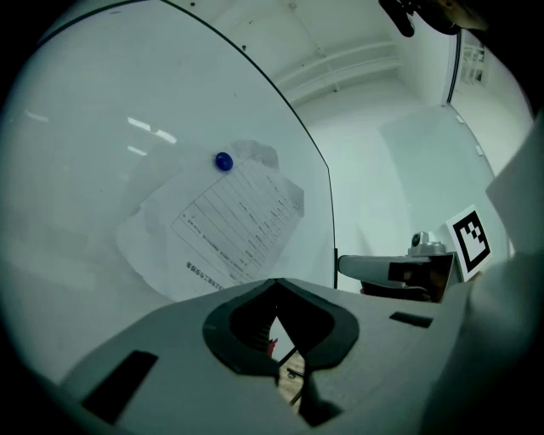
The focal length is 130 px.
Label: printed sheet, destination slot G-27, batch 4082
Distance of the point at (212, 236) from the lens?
156 mm

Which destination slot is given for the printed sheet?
The printed sheet should go to slot G-27.

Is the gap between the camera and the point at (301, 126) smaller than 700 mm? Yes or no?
Yes

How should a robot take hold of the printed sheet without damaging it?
Pinch an edge gently and avoid tearing it.

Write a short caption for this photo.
Gripper facing a printed sheet on a whiteboard

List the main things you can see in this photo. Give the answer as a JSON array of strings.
["whiteboard", "printed sheet of paper", "round blue magnet", "black and white square marker", "gripper with black fingertips", "glass panel"]

